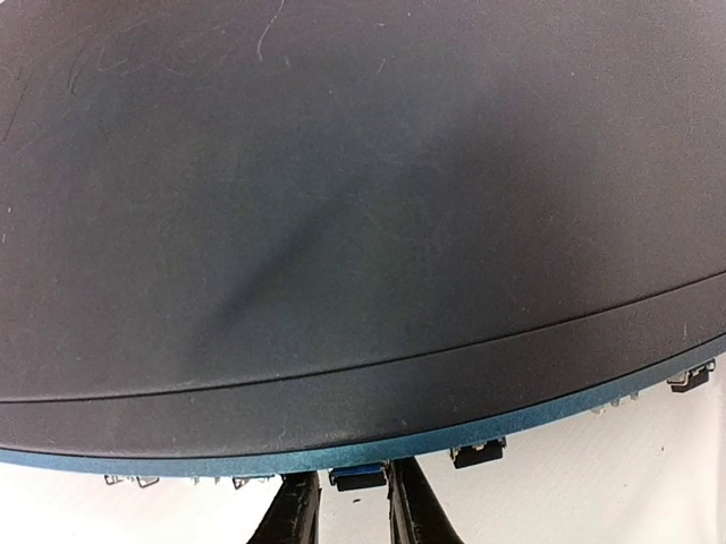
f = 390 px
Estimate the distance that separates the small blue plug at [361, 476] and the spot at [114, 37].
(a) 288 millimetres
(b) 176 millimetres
b
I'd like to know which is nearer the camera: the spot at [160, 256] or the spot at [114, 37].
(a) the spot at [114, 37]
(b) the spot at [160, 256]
b
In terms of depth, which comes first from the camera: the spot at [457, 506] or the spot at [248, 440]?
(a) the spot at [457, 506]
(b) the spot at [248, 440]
b
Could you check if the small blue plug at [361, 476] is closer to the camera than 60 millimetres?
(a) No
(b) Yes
a
